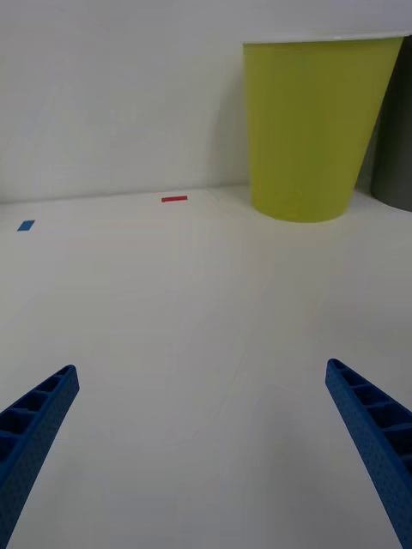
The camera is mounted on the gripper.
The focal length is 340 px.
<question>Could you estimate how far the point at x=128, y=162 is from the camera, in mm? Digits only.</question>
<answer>593</answer>
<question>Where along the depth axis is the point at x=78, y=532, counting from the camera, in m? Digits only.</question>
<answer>0.19</answer>
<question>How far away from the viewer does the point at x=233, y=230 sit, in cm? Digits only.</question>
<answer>49</answer>
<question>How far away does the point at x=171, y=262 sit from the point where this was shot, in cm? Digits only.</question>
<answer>42</answer>
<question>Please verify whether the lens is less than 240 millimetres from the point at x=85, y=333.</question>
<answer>no</answer>
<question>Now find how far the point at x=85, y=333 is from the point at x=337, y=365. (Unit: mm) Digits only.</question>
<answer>241</answer>
